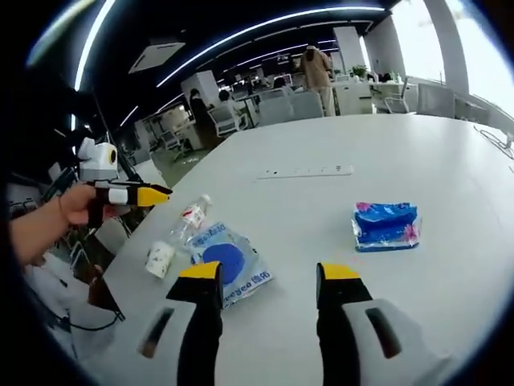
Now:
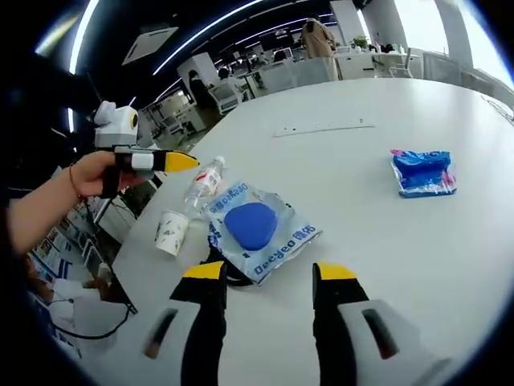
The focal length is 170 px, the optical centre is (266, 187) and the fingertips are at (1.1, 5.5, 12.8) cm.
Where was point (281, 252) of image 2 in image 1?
[240, 290]
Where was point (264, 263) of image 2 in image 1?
[227, 297]
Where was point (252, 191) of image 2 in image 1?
[228, 233]
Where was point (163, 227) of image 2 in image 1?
[152, 253]
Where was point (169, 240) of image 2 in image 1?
[158, 265]
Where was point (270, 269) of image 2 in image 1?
[229, 303]
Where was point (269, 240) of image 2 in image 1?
[235, 278]
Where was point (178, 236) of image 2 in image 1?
[165, 262]
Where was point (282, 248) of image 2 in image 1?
[242, 286]
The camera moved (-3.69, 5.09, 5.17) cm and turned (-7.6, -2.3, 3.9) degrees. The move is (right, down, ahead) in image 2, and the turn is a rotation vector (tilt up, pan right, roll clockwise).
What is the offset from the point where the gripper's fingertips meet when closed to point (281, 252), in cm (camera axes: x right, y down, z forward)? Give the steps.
Same point in image 1: (240, 290)
Lens distortion: too large to triangulate
Depth by eye: about 18.1 cm
Right of the camera: about 1.7 cm
Down from the camera: about 7.4 cm
Offset = (right, down, depth) - fingertips = (1.7, 7.4, 18.1) - (1.1, 5.5, 12.8) = (0.6, 1.9, 5.3) cm
If I closed now, would that point be between the fingertips? no
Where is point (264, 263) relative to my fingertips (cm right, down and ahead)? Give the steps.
Same point in image 1: (227, 297)
Lens distortion: too large to triangulate
Depth by eye: about 17.8 cm
Right of the camera: about -0.2 cm
Down from the camera: about 8.6 cm
Offset = (right, down, depth) - fingertips = (-0.2, 8.6, 17.8) - (1.1, 5.5, 12.8) = (-1.3, 3.1, 5.0) cm
If I closed now, would that point be between the fingertips? no
